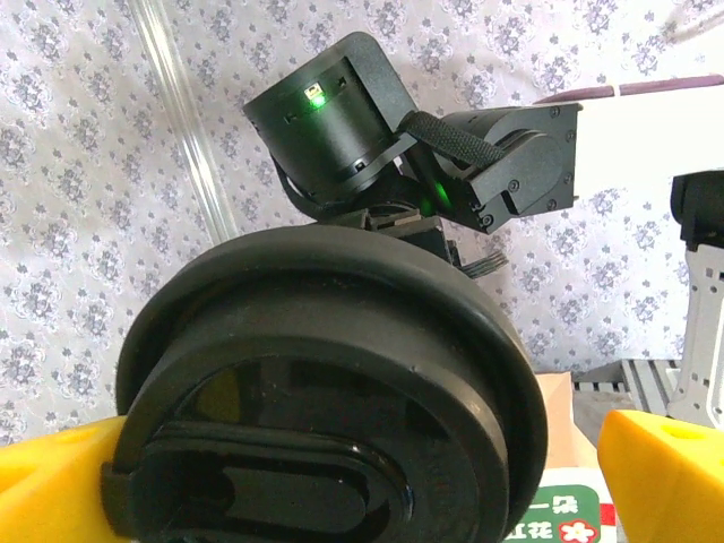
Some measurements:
The round black lid at [339, 373] — depth? Reply in plain English. Answer: Approximately 6.3 centimeters.
does the camera sit more than 40 centimeters from the spot at [338, 136]
Yes or no? Answer: no
closest to cam between the spot at [516, 207] and the spot at [152, 169]? Reply in plain English. Answer: It looks like the spot at [516, 207] is nearer.
The spot at [16, 361] is it farther from camera than the spot at [690, 114]? Yes or no? Answer: yes
